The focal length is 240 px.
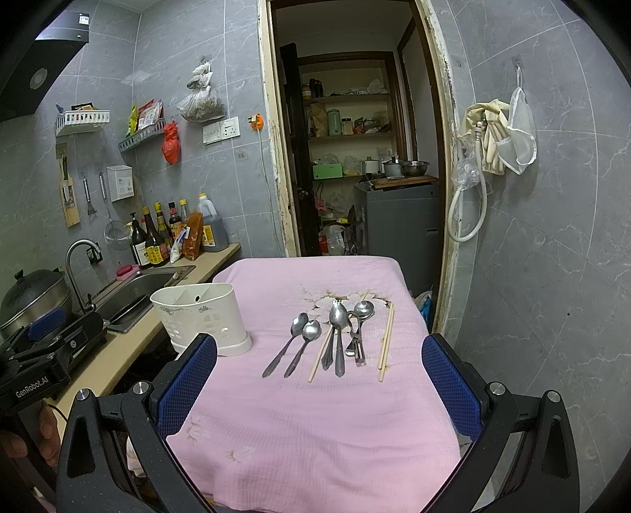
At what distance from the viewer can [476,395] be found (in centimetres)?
5.9

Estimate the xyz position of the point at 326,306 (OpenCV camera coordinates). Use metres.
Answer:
(0.022, 0.092, 0.554)

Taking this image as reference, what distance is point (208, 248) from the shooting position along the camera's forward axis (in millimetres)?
970

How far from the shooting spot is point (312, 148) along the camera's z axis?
2093 millimetres

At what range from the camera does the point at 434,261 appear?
141.5cm

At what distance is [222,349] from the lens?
0.42m

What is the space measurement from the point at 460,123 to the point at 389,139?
1.41 meters

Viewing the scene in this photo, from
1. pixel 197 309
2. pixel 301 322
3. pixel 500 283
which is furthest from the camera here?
pixel 500 283

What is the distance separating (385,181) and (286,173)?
25.47 inches

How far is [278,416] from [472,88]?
47.98 inches

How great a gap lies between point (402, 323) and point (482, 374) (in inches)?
30.41

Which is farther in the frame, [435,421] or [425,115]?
[425,115]

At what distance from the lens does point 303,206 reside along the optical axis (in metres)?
1.72

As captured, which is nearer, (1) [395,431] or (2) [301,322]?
(1) [395,431]

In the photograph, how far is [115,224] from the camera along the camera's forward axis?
81.8 cm

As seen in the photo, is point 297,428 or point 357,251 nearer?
point 297,428

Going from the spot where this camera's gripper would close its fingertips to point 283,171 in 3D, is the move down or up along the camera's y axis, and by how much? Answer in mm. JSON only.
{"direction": "up", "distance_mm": 422}

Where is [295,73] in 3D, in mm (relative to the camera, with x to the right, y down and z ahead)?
(-161, -1431, 1373)

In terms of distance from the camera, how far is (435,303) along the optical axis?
116.5 centimetres

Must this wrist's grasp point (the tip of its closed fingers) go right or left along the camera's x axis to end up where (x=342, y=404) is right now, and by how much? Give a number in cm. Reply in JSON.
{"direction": "right", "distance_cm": 3.4}

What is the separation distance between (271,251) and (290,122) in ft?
3.61

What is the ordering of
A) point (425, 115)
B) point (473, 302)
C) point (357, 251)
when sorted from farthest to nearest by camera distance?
point (357, 251) → point (425, 115) → point (473, 302)

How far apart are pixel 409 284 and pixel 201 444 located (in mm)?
1462

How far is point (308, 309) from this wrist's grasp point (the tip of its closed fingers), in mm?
423

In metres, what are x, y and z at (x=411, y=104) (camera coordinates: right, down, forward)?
(0.776, -1.323, 1.554)

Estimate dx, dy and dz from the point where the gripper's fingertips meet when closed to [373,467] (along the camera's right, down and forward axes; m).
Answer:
(0.064, 0.194, 0.072)

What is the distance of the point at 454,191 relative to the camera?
2.825ft
